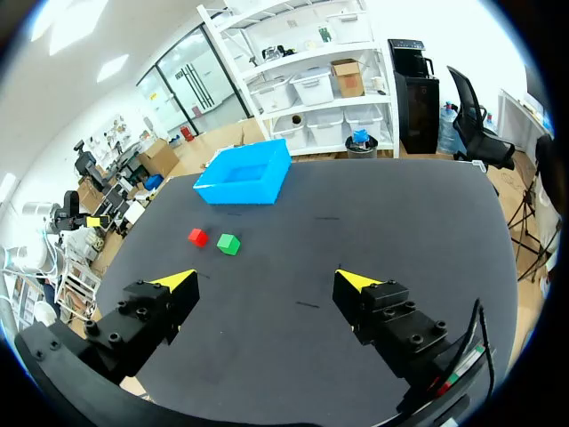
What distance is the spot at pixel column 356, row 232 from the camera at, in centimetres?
about 29.3 cm
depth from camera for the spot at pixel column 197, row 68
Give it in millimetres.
about 2754 mm
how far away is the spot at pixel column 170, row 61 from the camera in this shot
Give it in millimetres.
about 2642 mm
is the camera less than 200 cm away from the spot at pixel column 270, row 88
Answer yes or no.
yes
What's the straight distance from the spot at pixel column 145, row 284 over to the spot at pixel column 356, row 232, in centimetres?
about 30.0 cm
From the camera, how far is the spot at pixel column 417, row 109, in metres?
about 0.996 m
